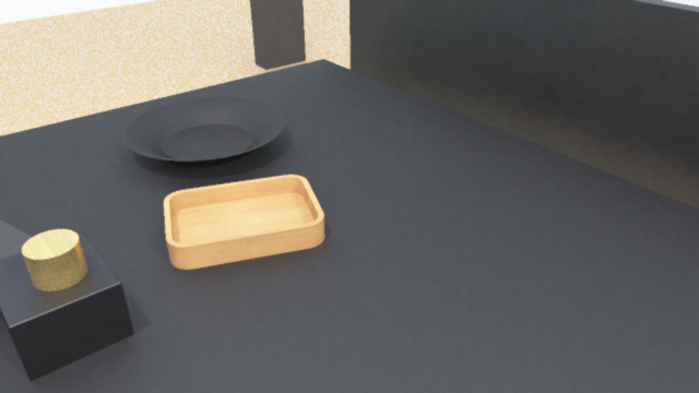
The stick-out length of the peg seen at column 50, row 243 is 0.9 inches.
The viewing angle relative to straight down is 60 degrees.
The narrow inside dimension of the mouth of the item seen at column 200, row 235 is 3.0 inches.
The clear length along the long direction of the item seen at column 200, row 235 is 4.3 inches.
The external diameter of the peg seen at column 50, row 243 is 1.2 inches.
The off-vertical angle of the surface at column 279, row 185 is 1 degree.
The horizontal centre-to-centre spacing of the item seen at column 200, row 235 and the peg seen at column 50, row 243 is 5.6 inches.
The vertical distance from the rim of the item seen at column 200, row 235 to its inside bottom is 0.6 inches.
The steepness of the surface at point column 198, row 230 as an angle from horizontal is 0 degrees.
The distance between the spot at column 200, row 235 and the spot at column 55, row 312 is 5.5 inches.
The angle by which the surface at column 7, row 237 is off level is 0 degrees.
